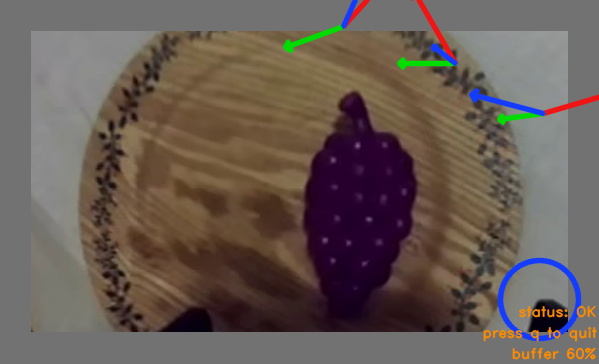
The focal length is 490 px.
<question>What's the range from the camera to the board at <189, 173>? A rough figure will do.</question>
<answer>The distance between the lens and the board at <189, 173> is 38 cm.</answer>
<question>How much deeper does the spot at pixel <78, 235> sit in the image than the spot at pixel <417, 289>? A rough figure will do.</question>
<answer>The spot at pixel <78, 235> is more remote from the camera than the spot at pixel <417, 289> by 8 cm.</answer>
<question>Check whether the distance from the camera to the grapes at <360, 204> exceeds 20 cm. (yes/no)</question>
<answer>yes</answer>
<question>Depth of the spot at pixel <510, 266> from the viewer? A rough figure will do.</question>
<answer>Looking through the camera, the spot at pixel <510, 266> is about 31 cm away.</answer>
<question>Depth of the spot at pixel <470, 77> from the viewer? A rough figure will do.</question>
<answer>The camera is separated from the spot at pixel <470, 77> by 33 cm.</answer>
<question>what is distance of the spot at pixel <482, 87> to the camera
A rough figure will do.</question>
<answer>From the lens, the spot at pixel <482, 87> is about 33 cm away.</answer>
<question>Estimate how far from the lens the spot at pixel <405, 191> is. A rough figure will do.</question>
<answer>From the look of it, the spot at pixel <405, 191> is 33 cm from the camera.</answer>
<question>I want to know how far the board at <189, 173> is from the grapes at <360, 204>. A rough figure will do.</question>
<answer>distance from the board at <189, 173> to the grapes at <360, 204> is roughly 14 cm</answer>
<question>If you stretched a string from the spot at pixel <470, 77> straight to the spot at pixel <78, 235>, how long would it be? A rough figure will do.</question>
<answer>The spot at pixel <470, 77> and the spot at pixel <78, 235> are 35 cm apart.</answer>
